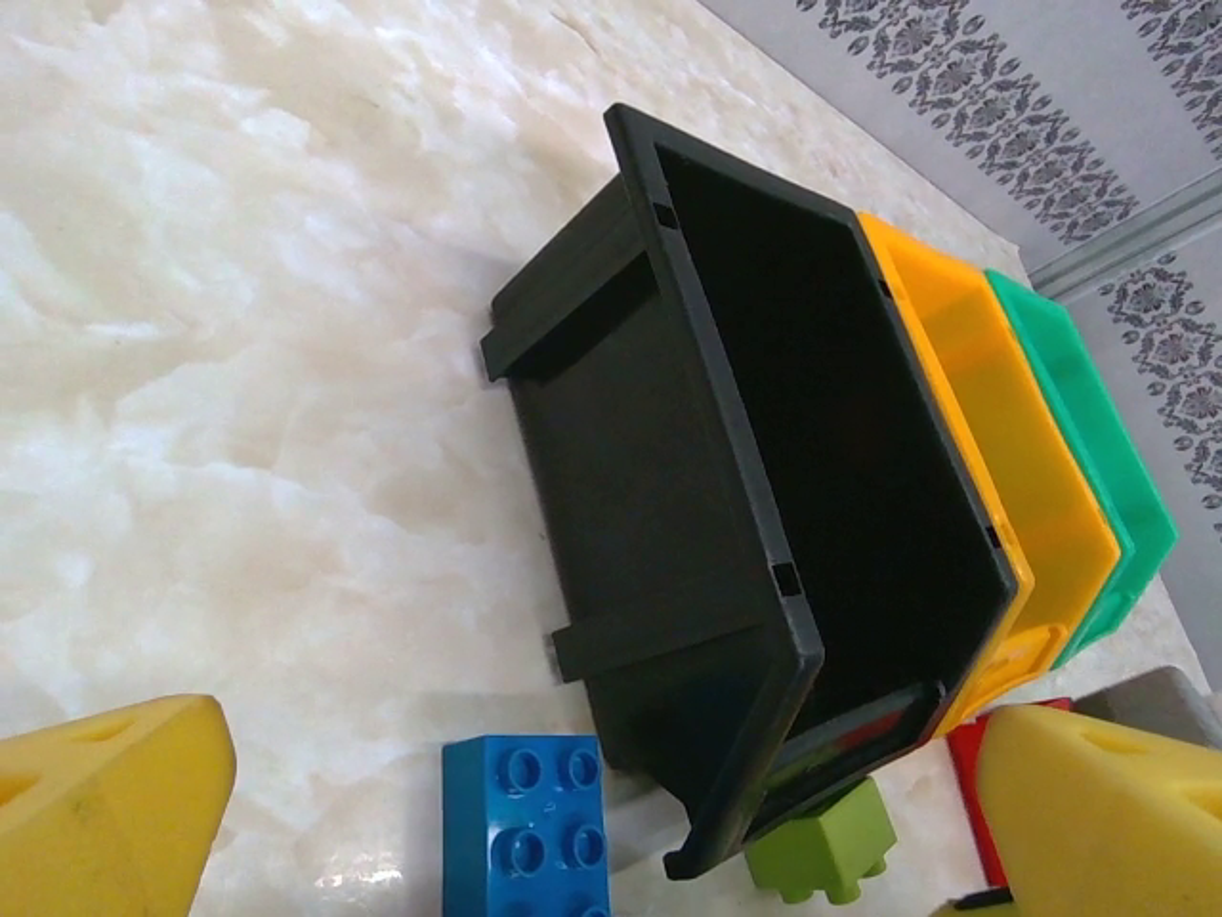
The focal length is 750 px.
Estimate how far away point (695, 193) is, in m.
0.215
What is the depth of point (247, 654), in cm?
15.6
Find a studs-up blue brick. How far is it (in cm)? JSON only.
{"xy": [524, 841], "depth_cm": 15.7}
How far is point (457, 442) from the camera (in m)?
0.214
